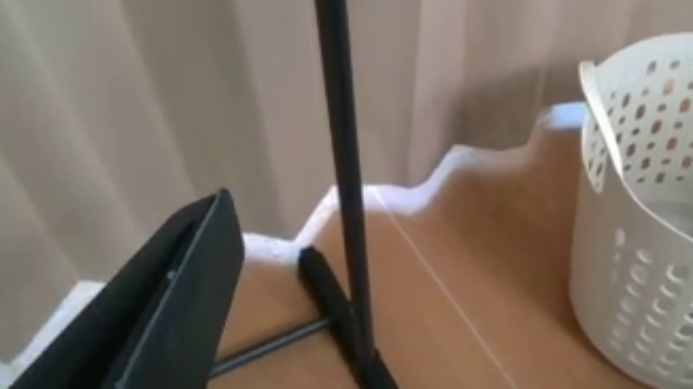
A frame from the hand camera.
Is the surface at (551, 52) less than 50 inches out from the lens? Yes
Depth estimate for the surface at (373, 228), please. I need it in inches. About 42.0 inches from the camera.
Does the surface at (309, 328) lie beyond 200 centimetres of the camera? No
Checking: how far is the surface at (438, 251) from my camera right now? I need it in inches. Somewhere near 40.3 inches.
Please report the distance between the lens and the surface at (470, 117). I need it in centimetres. Roughly 106.9 centimetres.
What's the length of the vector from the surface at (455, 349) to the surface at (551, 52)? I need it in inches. 18.5 inches
